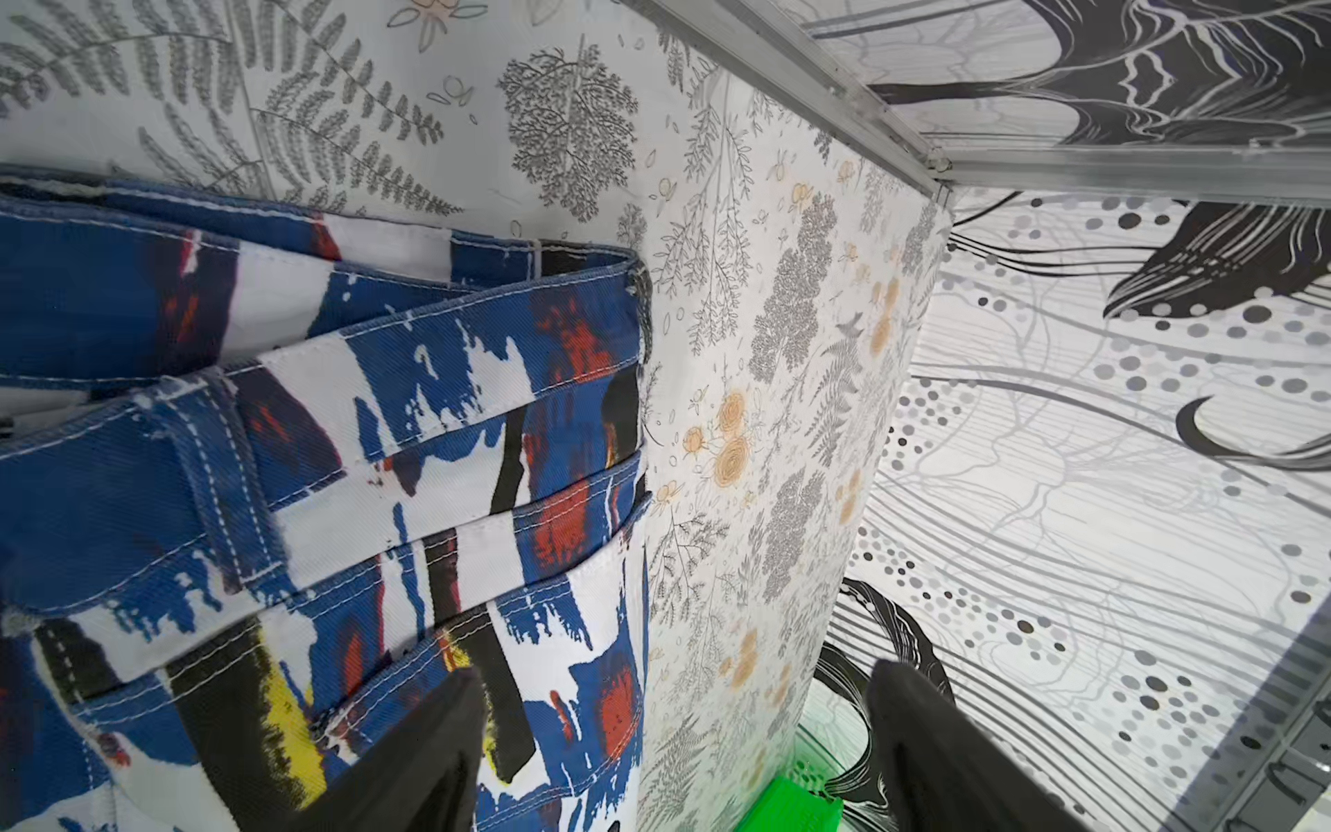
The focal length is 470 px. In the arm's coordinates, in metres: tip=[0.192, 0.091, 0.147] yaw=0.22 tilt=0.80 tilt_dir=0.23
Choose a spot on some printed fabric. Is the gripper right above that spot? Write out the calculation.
Printed fabric: pixel (359, 467)
Where the gripper would land: (451, 473)
Gap right in the picture ≈ -0.024 m
Gap up in the picture ≈ 0.012 m
Picture right, in the arm's axes = (cos(yaw), sin(yaw)) = (cos(0.22), sin(0.22)) = (0.976, 0.218)
Picture up, in the arm's axes = (-sin(yaw), cos(yaw)) = (-0.218, 0.976)
Move = gap right · picture right + gap up · picture up = -0.024 · (0.976, 0.218) + 0.012 · (-0.218, 0.976) = (-0.026, 0.006) m
Target = tip + move = (0.192, 0.091) + (-0.026, 0.006) = (0.166, 0.097) m
Length of the move = √((-0.026)² + 0.006²) = 0.027 m
Lined up (within 0.02 m)? 0.027 ≥ 0.02, so no
